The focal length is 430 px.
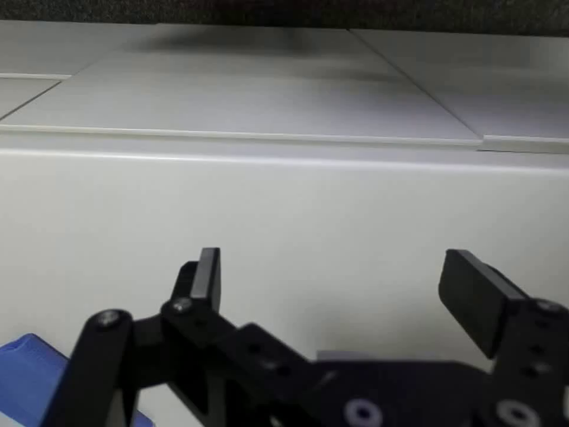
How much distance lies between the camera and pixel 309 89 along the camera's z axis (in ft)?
1.532

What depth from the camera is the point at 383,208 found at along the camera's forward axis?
35.5cm

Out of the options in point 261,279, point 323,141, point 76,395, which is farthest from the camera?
point 261,279

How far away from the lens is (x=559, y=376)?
0.092m

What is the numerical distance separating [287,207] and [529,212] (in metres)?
0.195

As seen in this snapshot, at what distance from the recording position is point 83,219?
346 mm

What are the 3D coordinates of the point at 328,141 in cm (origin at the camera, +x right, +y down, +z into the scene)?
(3.4, -5.7, 34.7)

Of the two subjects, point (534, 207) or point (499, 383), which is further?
point (534, 207)

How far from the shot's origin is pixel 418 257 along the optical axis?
0.384m

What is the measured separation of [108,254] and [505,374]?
338 millimetres

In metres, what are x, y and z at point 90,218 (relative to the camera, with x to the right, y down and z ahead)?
(-0.159, 0.004, 0.346)

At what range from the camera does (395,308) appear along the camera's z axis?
41.6cm

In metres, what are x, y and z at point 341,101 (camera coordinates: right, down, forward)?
(0.055, -0.110, 0.431)

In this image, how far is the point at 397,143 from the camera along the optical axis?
1.151ft

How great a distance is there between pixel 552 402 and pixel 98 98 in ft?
1.357

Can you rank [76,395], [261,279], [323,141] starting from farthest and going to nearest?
[261,279] → [323,141] → [76,395]

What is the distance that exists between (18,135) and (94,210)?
8.1cm

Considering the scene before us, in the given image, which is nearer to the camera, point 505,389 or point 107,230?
point 505,389

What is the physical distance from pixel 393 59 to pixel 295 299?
1.304ft

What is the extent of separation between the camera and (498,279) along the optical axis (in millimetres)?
143

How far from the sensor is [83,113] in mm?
360

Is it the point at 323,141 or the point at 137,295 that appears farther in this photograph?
the point at 137,295

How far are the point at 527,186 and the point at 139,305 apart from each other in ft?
1.133
